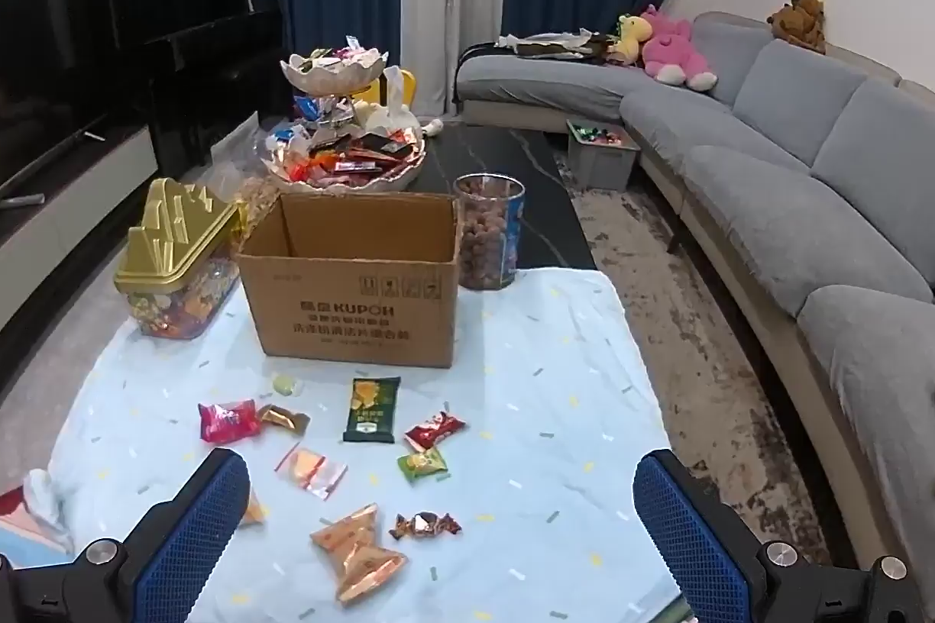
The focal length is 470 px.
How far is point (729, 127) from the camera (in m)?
1.449
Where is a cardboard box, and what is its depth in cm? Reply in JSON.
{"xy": [343, 277], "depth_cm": 46.0}
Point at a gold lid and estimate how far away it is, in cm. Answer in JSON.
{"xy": [186, 222], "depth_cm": 55.3}
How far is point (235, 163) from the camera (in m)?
0.744
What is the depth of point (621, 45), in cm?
212.9
